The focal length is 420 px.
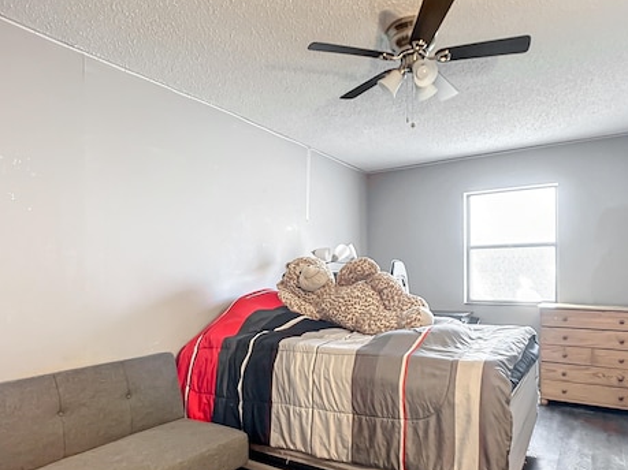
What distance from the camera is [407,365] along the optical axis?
196 cm

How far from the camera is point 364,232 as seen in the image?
17.2ft

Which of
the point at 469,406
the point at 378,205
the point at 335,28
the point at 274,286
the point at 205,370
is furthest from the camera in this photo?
the point at 378,205

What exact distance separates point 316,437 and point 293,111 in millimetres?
2322

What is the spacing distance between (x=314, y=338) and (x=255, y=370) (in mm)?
397

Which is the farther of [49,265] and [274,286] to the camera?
[274,286]

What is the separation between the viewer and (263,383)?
2.30m

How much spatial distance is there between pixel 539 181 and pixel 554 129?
2.22 ft

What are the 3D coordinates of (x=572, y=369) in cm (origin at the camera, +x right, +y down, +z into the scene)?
(229, 120, 361)

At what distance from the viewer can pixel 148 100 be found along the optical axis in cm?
272

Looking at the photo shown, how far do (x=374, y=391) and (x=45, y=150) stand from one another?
2036 mm

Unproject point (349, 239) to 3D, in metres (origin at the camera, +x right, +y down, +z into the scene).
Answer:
(0.42, 0.07, 4.92)

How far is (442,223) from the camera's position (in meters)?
4.81

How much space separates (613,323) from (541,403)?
3.11 ft

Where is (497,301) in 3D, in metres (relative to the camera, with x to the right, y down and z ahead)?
(1.96, 0.72, 4.43)

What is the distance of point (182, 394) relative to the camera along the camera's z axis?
8.50 feet

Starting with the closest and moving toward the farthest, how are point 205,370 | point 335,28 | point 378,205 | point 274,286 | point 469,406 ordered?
point 469,406 → point 335,28 → point 205,370 → point 274,286 → point 378,205

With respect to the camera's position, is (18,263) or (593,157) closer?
(18,263)

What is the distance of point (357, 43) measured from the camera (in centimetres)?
227

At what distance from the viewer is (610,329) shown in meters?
3.50

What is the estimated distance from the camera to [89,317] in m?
2.29

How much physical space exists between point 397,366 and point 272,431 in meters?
0.80

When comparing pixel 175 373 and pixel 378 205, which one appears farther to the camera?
pixel 378 205
